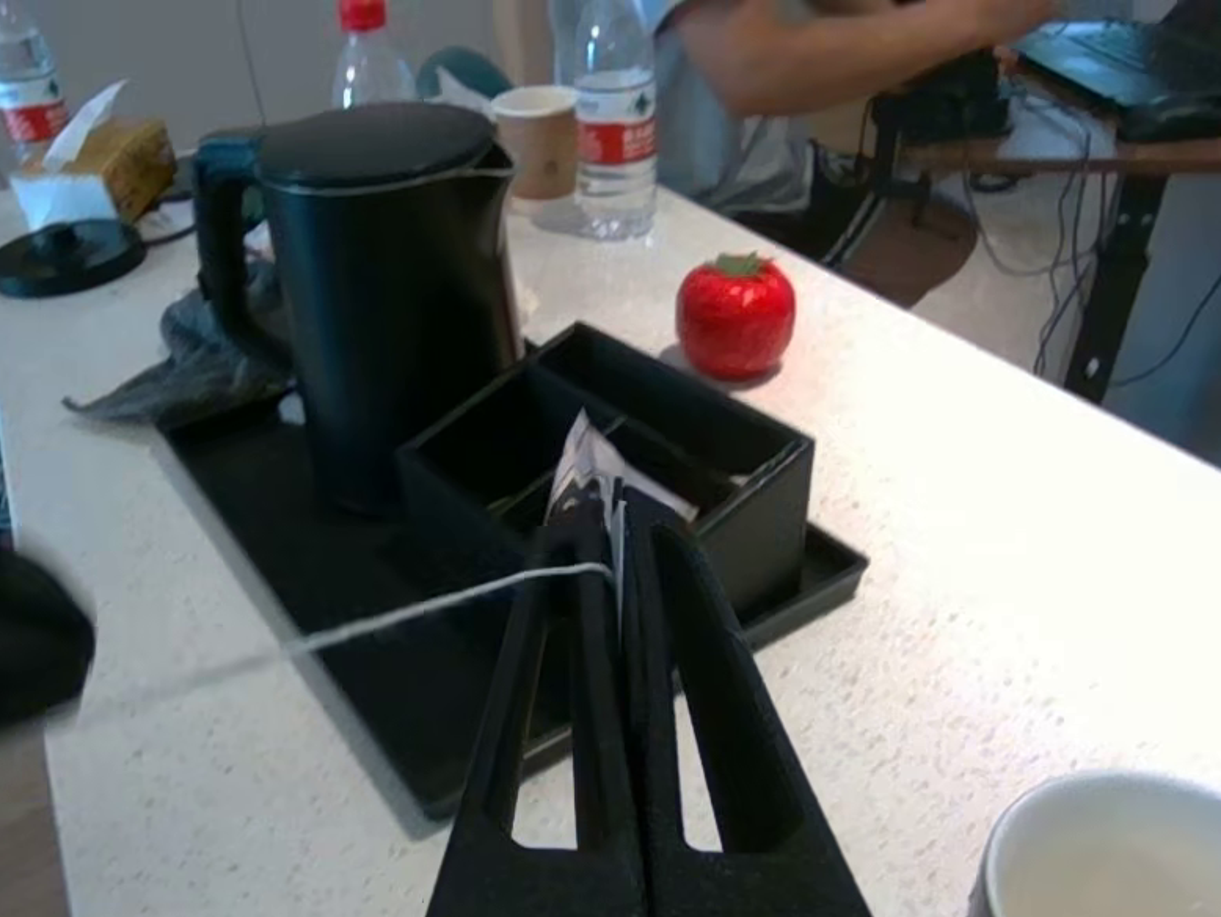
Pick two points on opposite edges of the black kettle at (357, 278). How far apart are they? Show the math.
Real size ~ 20.5 cm
Opposite edges: (351, 110), (366, 511)
Size in the image = sqrt((366 - 351)**2 + (511 - 110)**2) = 401 px
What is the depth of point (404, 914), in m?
0.373
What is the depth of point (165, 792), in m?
0.425
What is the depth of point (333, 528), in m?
0.556
